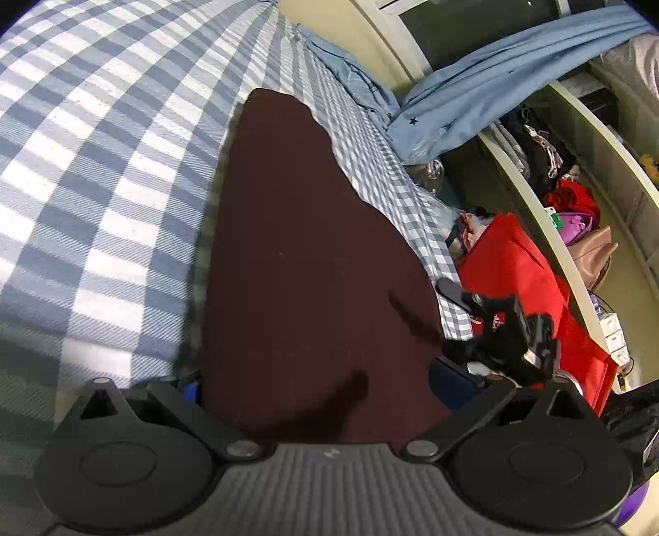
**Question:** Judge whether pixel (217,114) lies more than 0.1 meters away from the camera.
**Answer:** yes

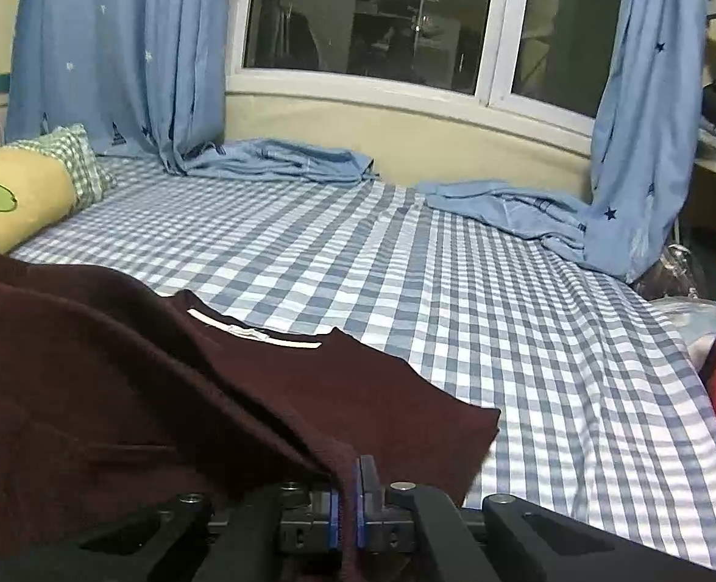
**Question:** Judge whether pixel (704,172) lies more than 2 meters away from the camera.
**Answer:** no

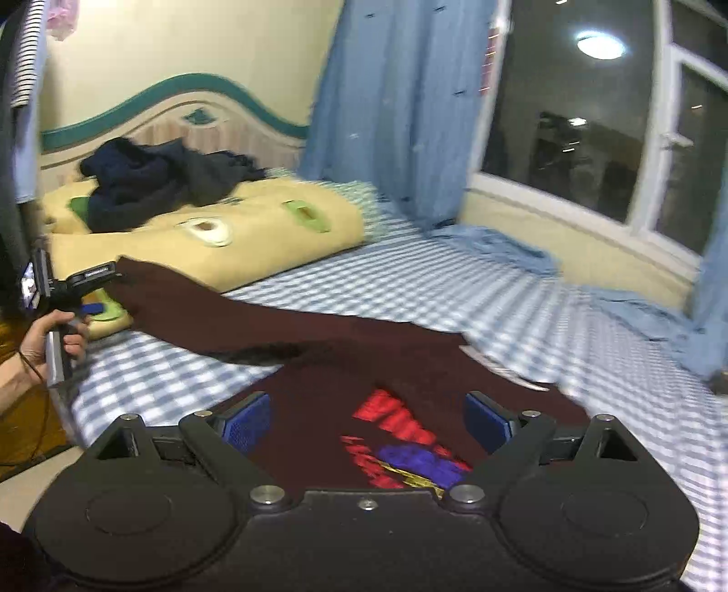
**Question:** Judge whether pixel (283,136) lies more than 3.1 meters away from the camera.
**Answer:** no

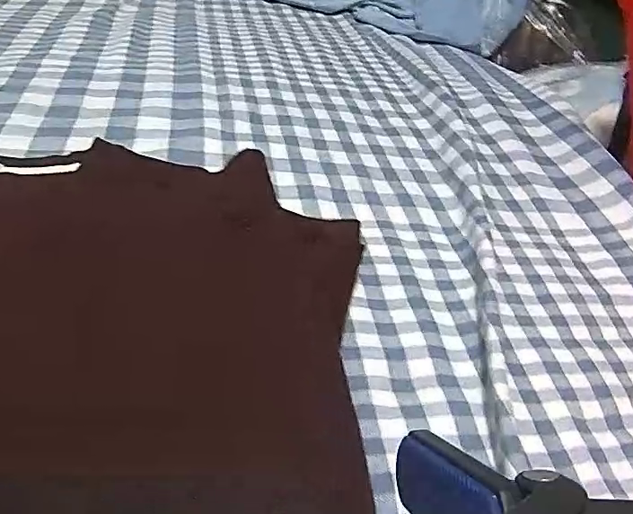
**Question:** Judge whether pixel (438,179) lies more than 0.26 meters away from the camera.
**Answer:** yes

